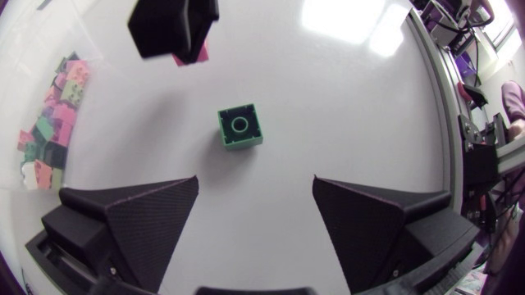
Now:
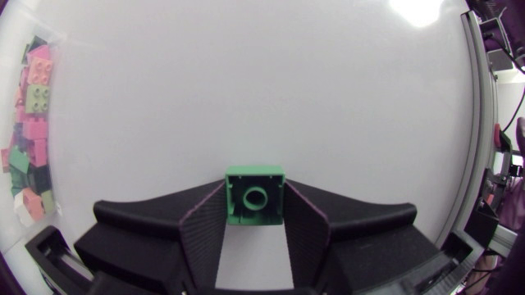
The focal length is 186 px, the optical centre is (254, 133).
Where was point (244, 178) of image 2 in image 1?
[229, 111]
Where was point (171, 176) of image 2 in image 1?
[180, 134]
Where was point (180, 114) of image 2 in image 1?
[191, 94]
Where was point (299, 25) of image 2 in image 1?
[262, 44]
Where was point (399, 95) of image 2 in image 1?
[341, 73]
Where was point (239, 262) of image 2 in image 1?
[230, 212]
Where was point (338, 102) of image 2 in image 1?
[291, 80]
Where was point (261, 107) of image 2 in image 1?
[241, 87]
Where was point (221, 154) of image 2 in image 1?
[216, 115]
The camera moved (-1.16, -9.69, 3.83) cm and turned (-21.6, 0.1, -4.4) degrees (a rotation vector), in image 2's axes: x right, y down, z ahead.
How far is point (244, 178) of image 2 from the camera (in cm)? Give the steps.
Same point in image 1: (229, 111)
Lens distortion: small
With the camera's turn undone = (229, 111) rotated by (21.6, -0.1, 4.4) degrees = (230, 30)
Shift in y = 30 − 178 = -148 px
Pixels from centre = 30 − 133 = -103 px
Depth = (focal length × move down − pixels from centre × move ahead) / shift = (186 × (-9.69) − (-103) × 3.83) / (-148) = (-1802.34 − (-394.49)) / (-148) = -1407.85 / (-148) = 9.5 cm
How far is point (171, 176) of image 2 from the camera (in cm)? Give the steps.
Same point in image 1: (180, 134)
Lens distortion: too large to triangulate
Estimated depth ≈ 11.9 cm
